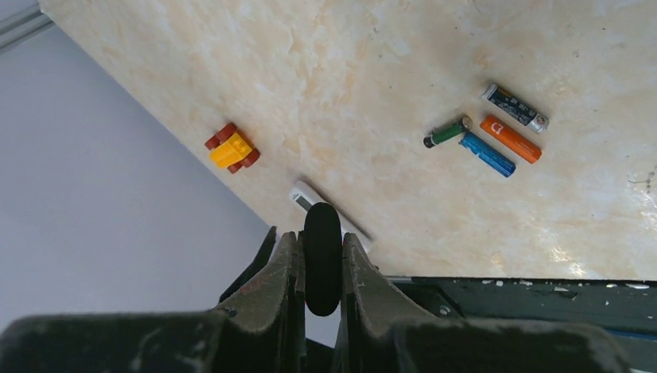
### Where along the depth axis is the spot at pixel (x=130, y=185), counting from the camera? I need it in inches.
It's about 27.6 in away.

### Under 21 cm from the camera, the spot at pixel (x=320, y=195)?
no

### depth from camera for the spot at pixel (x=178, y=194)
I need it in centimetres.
That's 73.5 cm.

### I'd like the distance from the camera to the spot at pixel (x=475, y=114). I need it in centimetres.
Around 25.0 cm.

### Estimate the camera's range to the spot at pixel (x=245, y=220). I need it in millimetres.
Maybe 783 mm.

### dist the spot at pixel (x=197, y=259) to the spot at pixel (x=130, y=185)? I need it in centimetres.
My estimate is 18.9 cm.

